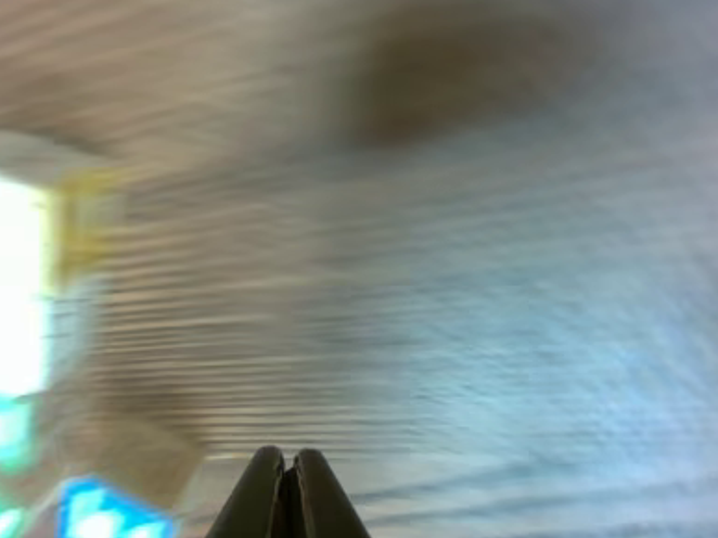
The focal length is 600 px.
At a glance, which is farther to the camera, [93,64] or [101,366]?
[101,366]

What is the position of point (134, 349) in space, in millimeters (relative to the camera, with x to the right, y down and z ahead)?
(-67, 24, 174)

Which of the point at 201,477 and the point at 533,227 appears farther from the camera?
the point at 201,477

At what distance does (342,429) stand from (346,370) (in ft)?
0.065

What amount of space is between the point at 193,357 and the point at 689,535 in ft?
0.441

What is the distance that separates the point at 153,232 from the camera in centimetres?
15.6

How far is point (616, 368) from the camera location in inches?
5.68

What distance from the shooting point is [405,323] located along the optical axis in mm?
151

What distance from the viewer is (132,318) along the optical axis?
169 mm

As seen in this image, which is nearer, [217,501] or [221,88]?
[221,88]

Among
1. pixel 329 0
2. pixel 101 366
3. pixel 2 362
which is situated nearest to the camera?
pixel 329 0

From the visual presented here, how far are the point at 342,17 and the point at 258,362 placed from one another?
9.2 centimetres

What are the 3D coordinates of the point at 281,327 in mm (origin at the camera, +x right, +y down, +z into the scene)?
(-21, 16, 159)

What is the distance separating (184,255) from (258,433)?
58 mm

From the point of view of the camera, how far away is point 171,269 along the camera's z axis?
0.524ft

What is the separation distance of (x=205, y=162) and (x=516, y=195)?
73 mm

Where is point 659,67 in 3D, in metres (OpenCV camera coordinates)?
(0.055, -0.037, 0.118)

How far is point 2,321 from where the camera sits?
13.9cm

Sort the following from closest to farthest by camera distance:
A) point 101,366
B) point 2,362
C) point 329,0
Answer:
point 329,0 → point 2,362 → point 101,366

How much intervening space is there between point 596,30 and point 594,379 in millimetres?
76

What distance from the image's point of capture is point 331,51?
0.128 meters

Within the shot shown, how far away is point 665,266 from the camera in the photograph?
0.133 metres

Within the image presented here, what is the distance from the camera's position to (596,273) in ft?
0.446
